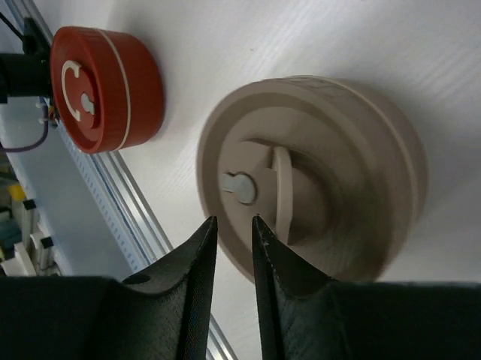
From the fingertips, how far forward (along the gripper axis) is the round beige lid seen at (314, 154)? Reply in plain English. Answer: The round beige lid seen at (314, 154) lies ahead of the gripper tips, along the gripper axis, by 1.1 cm.
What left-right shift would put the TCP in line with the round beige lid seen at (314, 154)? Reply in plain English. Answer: The side offset from the fingertips to the round beige lid seen at (314, 154) works out to 3.6 cm right.
